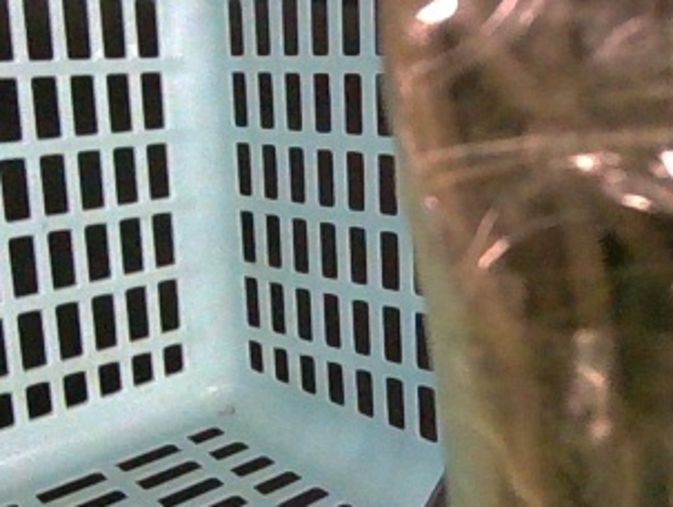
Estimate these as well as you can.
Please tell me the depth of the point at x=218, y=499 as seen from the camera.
about 0.304 m
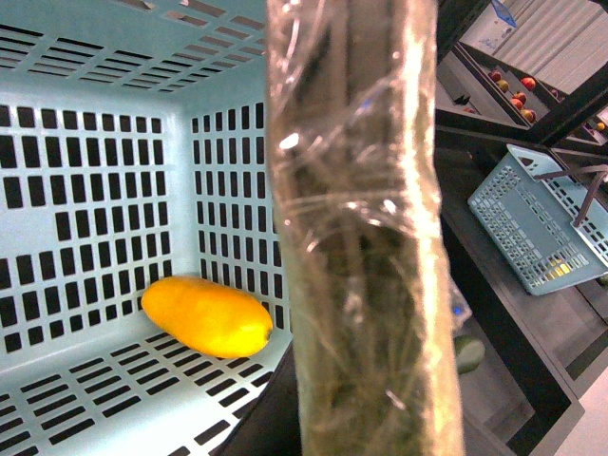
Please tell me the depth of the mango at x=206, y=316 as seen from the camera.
about 0.284 m
